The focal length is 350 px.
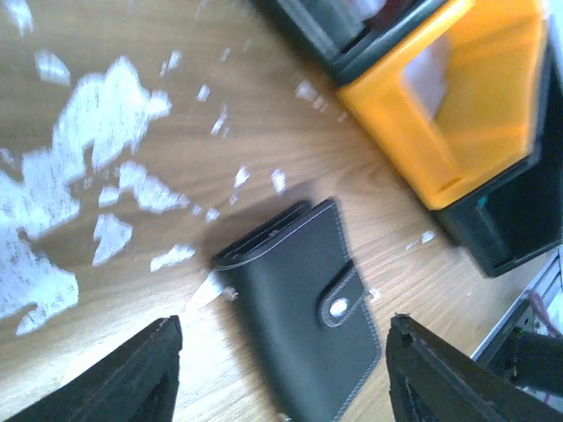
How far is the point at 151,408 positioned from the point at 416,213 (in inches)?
9.77

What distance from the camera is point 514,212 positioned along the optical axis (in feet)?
1.025

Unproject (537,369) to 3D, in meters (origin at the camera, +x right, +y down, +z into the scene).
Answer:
(0.275, 0.165, 0.364)

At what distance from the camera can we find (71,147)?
12.1 cm

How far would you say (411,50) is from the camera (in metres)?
0.167

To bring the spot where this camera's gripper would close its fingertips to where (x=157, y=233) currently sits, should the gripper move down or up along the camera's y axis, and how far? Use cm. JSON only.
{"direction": "up", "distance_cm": 2.7}

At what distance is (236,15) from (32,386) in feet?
0.576

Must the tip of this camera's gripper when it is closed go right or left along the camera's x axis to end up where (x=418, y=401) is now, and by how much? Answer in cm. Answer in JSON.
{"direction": "right", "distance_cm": 3.1}

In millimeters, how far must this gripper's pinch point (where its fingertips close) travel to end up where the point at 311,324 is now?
78

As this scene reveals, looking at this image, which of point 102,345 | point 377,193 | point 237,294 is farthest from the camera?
point 377,193

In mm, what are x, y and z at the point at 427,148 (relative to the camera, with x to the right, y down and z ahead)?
(90, -41, 210)

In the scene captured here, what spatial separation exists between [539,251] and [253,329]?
272 mm

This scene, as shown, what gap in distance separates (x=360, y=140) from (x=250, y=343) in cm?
14.8

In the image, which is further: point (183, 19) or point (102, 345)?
point (183, 19)

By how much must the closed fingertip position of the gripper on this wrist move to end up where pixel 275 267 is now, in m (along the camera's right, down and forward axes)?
(-0.003, -0.011, 0.059)

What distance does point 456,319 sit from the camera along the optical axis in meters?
0.326

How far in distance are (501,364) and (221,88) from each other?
41.5 cm

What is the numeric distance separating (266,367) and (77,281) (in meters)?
0.090

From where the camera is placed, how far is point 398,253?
261 mm

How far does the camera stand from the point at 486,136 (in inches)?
9.33

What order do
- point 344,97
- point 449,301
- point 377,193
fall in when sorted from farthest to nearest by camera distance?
1. point 449,301
2. point 377,193
3. point 344,97

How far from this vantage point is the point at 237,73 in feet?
0.555

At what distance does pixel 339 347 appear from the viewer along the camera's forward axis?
0.182 meters

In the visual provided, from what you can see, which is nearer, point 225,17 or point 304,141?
point 225,17

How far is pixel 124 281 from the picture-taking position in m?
0.132

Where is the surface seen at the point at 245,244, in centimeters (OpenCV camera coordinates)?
(-1.6, 1.4, 16.5)
